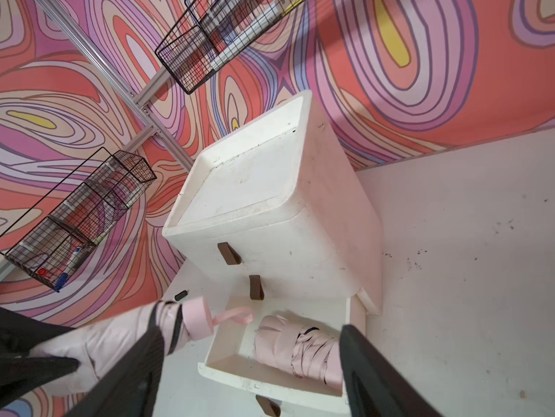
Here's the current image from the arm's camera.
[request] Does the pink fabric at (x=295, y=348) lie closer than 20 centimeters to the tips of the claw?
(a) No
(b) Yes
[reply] a
